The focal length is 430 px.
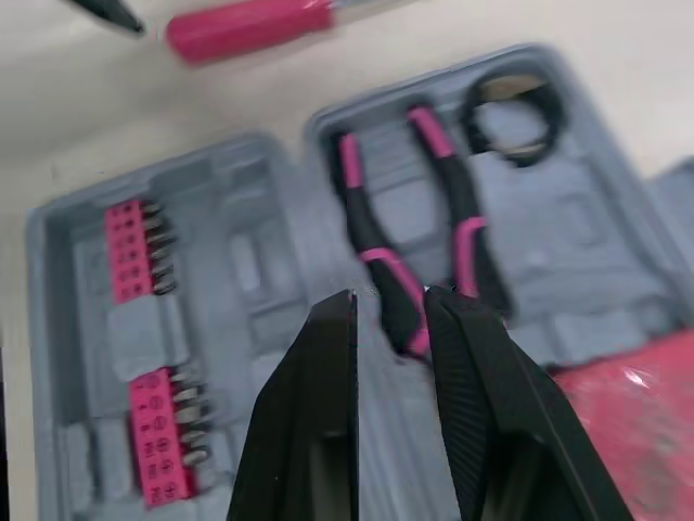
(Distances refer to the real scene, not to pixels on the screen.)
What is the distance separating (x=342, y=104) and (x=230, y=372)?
124 millimetres

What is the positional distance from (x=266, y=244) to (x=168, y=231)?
4.9 centimetres

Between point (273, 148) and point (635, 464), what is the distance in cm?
18.0

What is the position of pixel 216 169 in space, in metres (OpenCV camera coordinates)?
(-0.057, -0.042, 0.185)

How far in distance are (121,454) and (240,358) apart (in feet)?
0.178

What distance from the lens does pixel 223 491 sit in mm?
151

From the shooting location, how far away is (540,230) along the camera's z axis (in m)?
0.173

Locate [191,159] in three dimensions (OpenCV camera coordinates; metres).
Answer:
(-0.068, -0.047, 0.186)

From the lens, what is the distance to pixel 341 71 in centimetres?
22.7

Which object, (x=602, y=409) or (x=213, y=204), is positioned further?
(x=213, y=204)

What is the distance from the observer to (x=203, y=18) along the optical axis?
8.41 inches

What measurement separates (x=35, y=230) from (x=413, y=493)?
0.620ft

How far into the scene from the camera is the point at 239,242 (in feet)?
0.602

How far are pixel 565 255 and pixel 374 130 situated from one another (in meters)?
0.099

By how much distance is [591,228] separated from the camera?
0.176m

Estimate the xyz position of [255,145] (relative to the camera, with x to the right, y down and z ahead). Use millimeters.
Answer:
(-40, -52, 185)

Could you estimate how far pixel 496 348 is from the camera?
6.8cm

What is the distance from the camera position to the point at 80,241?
0.653 ft

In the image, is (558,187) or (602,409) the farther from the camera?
(558,187)

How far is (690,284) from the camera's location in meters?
0.155
